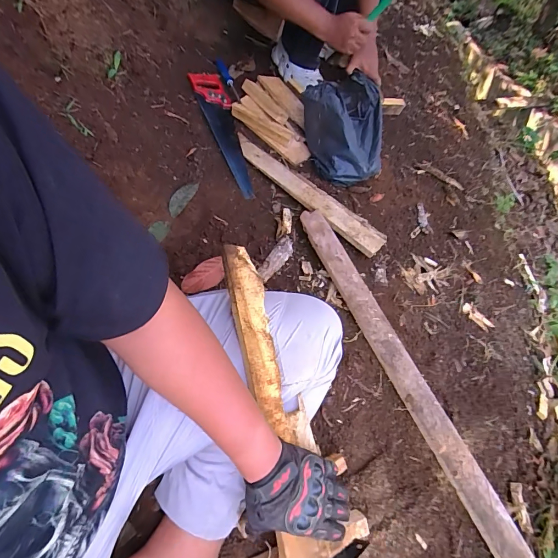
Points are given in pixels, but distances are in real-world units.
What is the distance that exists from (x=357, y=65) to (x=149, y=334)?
1.08 m

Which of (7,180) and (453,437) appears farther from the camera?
(453,437)

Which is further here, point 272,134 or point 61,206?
point 272,134

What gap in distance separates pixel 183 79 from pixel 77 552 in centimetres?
109.2

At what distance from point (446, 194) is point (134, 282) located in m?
1.07

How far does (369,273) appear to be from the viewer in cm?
84.0

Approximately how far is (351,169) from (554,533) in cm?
89.3

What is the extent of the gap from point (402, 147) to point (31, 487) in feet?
4.03

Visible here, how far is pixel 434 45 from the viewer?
5.539 feet

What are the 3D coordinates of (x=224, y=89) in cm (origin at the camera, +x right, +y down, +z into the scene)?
(-16.6, -57.9, 107.4)

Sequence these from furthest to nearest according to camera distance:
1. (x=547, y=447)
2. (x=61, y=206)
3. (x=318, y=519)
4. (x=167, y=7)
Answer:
(x=167, y=7) > (x=547, y=447) > (x=318, y=519) > (x=61, y=206)

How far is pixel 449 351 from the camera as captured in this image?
0.82m

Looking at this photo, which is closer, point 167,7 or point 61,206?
point 61,206

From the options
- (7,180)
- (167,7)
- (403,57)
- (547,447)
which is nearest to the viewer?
(7,180)

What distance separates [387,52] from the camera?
54.67 inches

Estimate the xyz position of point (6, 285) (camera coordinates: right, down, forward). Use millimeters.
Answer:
(-156, 4, 201)

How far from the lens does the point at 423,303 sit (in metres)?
0.84

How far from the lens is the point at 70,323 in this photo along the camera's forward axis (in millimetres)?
279

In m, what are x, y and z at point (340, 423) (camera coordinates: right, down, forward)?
(0.114, 0.270, 0.656)

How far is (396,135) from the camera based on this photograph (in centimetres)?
115.6

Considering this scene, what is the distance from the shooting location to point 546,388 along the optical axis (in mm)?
956

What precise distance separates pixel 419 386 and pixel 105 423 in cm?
58.3

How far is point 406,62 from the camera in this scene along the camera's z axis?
4.766ft
